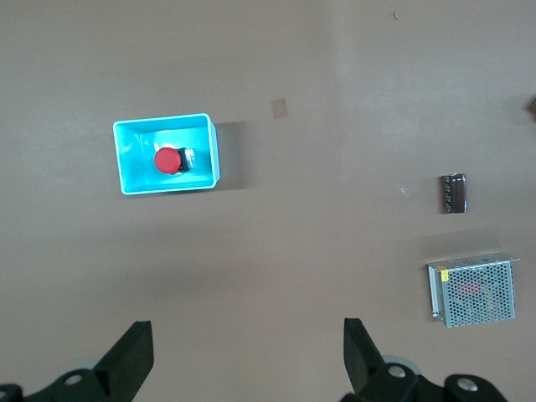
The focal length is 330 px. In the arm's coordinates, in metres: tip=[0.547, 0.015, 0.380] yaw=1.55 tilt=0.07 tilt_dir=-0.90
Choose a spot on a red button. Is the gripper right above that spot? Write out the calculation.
Red button: pixel (167, 160)
Where the gripper would land: (276, 211)
Error right in the picture ≈ -0.153 m
Error up in the picture ≈ 0.088 m
Picture right, in the arm's axes = (cos(yaw), sin(yaw)) = (cos(1.55), sin(1.55)) = (0.021, 1.000)
Picture up, in the arm's axes = (-sin(yaw), cos(yaw)) = (-1.000, 0.021)
Move = error right · picture right + error up · picture up = -0.153 · (0.021, 1.000) + 0.088 · (-1.000, 0.021) = (-0.091, -0.151) m
New position = tip + move = (0.547, 0.015) + (-0.091, -0.151) = (0.456, -0.136) m
Length of the move = √((-0.091)² + (-0.151)²) = 0.176 m
Lined up (within 0.02 m)? 0.176 ≥ 0.02, so no
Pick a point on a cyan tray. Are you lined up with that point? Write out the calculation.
Cyan tray: pixel (126, 160)
Where the gripper would land: (276, 211)
Error right in the picture ≈ -0.226 m
Error up in the picture ≈ 0.089 m
Picture right, in the arm's axes = (cos(yaw), sin(yaw)) = (cos(1.55), sin(1.55)) = (0.021, 1.000)
Picture up, in the arm's axes = (-sin(yaw), cos(yaw)) = (-1.000, 0.021)
Move = error right · picture right + error up · picture up = -0.226 · (0.021, 1.000) + 0.089 · (-1.000, 0.021) = (-0.094, -0.224) m
New position = tip + move = (0.547, 0.015) + (-0.094, -0.224) = (0.453, -0.209) m
Length of the move = √((-0.094)² + (-0.224)²) = 0.243 m
Lined up (within 0.02 m)? 0.243 ≥ 0.02, so no
